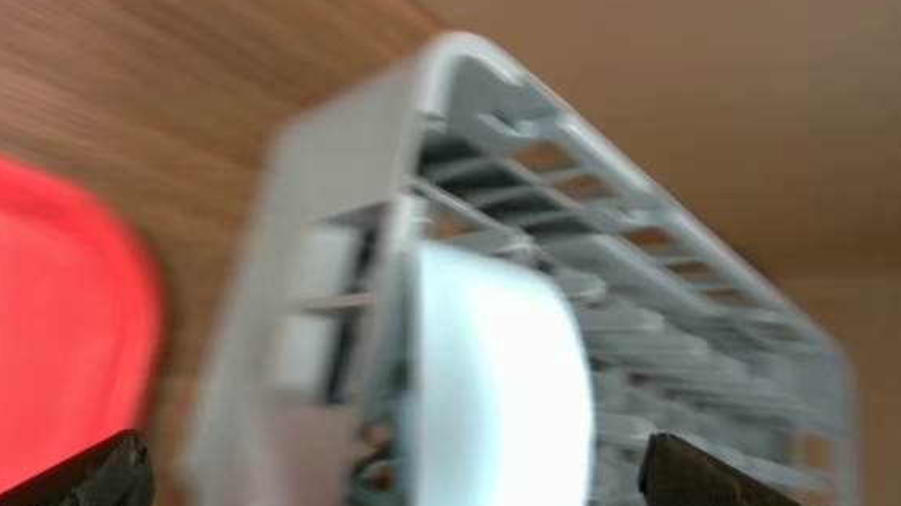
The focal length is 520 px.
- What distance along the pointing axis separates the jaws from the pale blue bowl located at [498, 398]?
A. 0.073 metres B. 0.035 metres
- B. 0.035 metres
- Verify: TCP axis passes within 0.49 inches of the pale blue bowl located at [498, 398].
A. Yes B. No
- B. No
